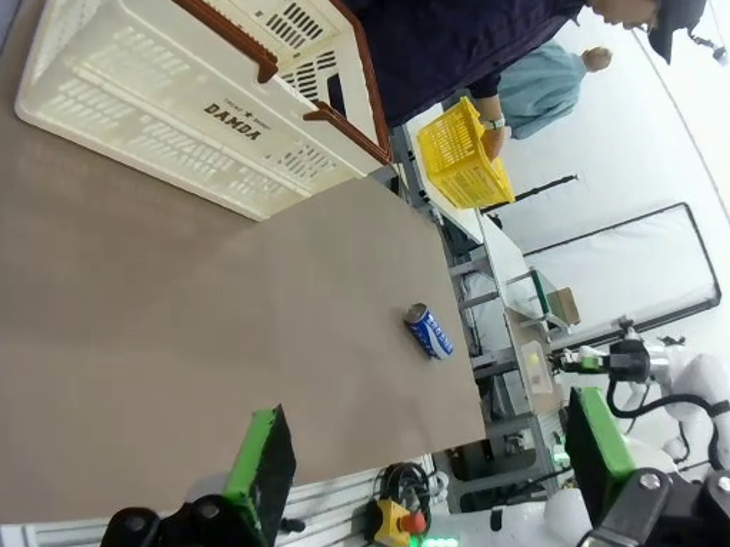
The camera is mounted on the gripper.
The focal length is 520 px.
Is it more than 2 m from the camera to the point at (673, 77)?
yes
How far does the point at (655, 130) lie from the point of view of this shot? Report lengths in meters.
approx. 4.13 m
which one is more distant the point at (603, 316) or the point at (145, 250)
the point at (603, 316)
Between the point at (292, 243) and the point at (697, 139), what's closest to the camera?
the point at (292, 243)
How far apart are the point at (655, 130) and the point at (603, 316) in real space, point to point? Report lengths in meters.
approx. 1.81 m
